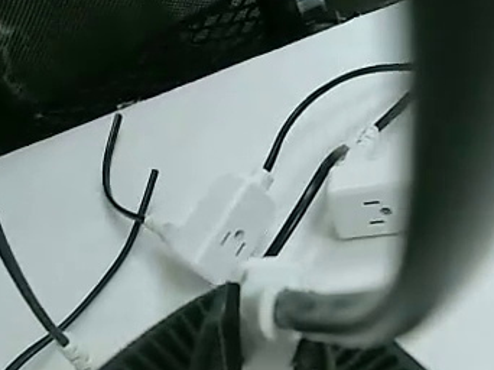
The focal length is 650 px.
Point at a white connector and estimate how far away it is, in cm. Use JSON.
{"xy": [230, 221], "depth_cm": 28.3}
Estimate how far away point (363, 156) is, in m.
0.298
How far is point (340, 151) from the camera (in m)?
0.331
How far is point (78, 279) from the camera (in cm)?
33.6
